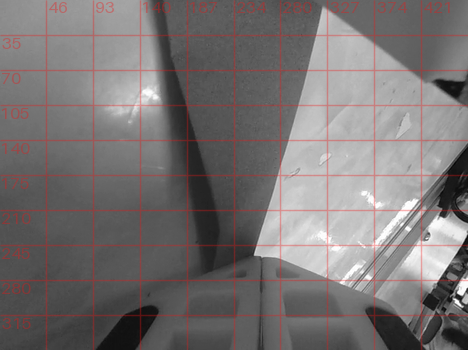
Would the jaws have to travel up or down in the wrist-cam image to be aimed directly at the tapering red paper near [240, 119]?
Up from the camera's view.

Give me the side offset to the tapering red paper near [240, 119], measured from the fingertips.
About 0.2 inches to the left.

